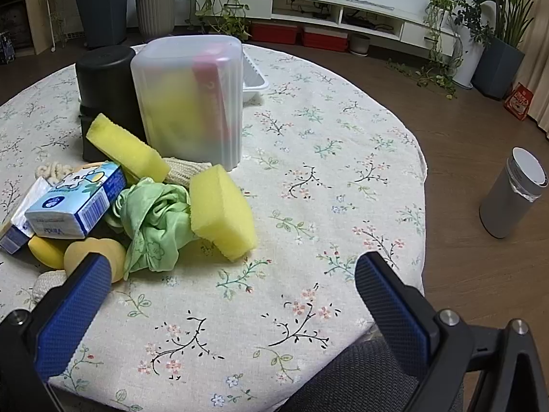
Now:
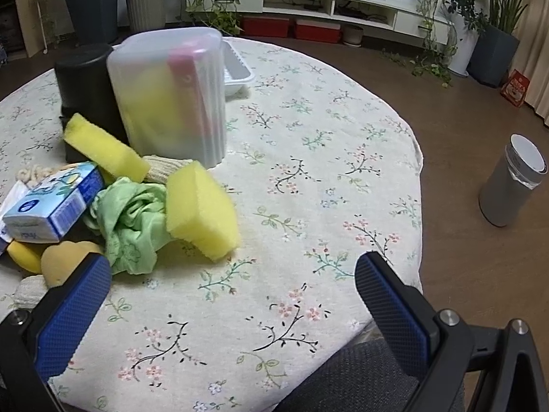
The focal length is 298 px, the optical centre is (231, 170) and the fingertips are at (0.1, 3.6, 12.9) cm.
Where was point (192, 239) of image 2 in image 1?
[214, 239]
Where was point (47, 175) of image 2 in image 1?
[68, 172]
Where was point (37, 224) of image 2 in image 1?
[63, 220]
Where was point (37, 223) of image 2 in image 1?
[62, 219]
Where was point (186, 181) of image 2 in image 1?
[209, 184]
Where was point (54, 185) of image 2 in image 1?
[79, 183]
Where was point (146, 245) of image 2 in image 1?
[170, 243]
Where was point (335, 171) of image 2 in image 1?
[345, 178]
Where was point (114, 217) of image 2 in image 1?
[142, 215]
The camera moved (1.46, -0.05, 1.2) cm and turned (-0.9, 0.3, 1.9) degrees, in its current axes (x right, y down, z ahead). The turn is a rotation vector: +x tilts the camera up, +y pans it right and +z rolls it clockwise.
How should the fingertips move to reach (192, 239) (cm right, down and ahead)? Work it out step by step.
In image 1: (214, 239)
Lens distortion: small
Without the rotation = (214, 239) rotated by (0.9, -0.3, -1.9) degrees = (215, 235)
Shift in x = 215 - 192 = 23 px
Pixels from centre = 215 - 231 = -16 px
Depth = (focal length * move right - pixels from centre * move ahead) / shift = (298 * 1.46 - (-16) * 1.2) / 23 = (435.08 - (-19.2)) / 23 = 454.28 / 23 = 19.8 cm
Right of the camera: about -2.7 cm
Down from the camera: about 4.7 cm
Offset = (right, down, depth) - fingertips = (-2.7, 4.7, 19.8) - (0.1, 3.6, 12.9) = (-2.8, 1.1, 6.9) cm
Between the fingers? no
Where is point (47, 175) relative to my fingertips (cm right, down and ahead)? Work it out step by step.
In image 1: (68, 172)
Lens distortion: too large to triangulate
Depth: about 23.5 cm
Right of the camera: about -17.0 cm
Down from the camera: about 0.5 cm
Offset = (right, down, depth) - fingertips = (-17.0, 0.5, 23.5) - (0.1, 3.6, 12.9) = (-17.1, -3.1, 10.6) cm
Between the fingers? no
